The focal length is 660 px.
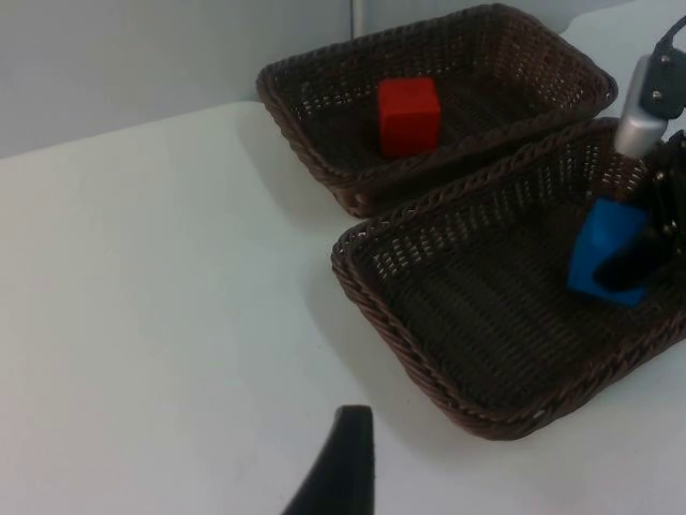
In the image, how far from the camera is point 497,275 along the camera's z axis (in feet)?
1.696

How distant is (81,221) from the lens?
589 millimetres

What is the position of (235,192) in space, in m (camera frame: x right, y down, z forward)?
(-0.104, -0.072, 0.610)

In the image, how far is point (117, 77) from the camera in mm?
632

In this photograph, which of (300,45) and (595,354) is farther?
(300,45)

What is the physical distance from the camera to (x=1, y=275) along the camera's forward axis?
549mm

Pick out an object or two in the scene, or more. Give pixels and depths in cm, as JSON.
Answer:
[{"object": "blue cube", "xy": [606, 247], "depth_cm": 45.9}]

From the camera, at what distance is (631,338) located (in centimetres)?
41.6

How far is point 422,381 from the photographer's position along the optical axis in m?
0.400

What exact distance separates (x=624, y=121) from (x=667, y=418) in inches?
8.27

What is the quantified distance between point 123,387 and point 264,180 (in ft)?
0.775

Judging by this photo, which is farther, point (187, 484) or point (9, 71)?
point (9, 71)

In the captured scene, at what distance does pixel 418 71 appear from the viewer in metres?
0.673

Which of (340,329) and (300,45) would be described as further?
(300,45)

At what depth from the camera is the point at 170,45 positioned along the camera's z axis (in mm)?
630

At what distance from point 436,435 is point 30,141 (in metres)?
0.480

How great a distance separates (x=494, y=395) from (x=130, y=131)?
453 mm

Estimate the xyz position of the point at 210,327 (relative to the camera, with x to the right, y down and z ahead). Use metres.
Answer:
(-0.105, 0.045, 0.508)
